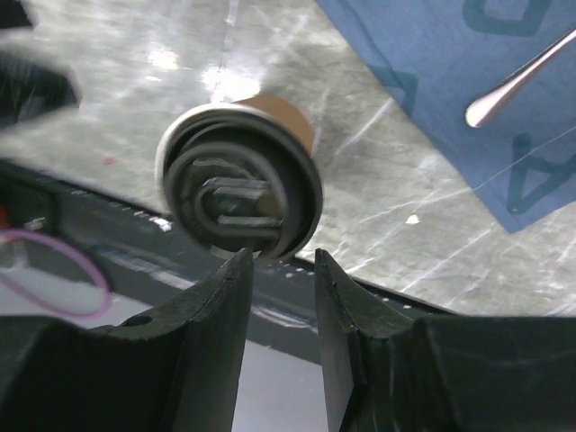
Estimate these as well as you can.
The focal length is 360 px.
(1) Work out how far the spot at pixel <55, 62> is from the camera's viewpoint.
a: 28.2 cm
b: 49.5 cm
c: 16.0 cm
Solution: a
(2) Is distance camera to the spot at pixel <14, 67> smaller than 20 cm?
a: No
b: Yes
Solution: b
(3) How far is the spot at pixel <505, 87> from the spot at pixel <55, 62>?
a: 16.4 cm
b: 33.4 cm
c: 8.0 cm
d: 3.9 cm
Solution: b
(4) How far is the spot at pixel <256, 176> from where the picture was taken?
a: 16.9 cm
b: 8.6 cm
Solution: a
